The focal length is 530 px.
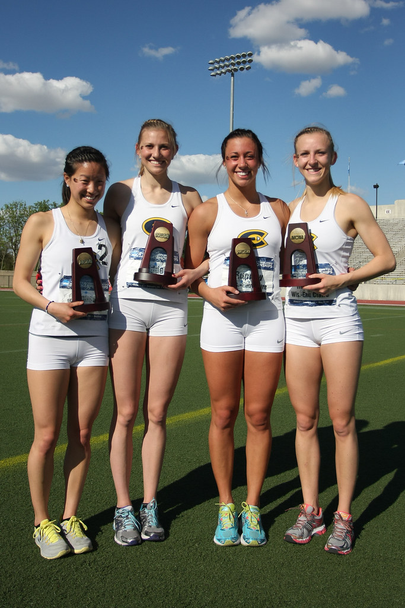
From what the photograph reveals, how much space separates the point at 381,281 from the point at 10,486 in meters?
34.3

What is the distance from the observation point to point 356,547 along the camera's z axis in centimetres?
276

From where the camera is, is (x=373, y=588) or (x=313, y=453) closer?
(x=373, y=588)

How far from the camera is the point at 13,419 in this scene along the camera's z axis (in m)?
4.89

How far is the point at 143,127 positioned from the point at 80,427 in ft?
5.46

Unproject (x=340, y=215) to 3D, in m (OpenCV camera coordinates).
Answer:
(0.73, -0.47, 2.83)

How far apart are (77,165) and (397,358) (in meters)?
7.30

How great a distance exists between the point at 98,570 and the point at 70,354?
1.02m

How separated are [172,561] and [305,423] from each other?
101cm

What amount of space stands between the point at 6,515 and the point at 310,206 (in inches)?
95.7

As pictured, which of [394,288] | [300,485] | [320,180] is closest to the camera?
[320,180]

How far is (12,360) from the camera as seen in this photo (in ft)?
26.0

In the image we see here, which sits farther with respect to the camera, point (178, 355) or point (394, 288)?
point (394, 288)

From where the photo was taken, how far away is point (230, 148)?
2.92 metres

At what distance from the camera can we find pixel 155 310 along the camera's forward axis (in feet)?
9.43

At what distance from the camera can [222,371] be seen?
2895 millimetres

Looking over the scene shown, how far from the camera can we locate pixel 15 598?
221cm

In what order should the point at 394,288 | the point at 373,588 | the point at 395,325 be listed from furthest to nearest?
the point at 394,288
the point at 395,325
the point at 373,588

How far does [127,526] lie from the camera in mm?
2771

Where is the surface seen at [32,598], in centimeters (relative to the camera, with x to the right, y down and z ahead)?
(-71, 123, 222)

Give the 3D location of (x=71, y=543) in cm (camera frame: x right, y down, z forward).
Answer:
(-65, 119, 265)

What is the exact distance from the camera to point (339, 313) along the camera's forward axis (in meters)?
2.83

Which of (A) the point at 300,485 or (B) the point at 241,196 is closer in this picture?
(B) the point at 241,196
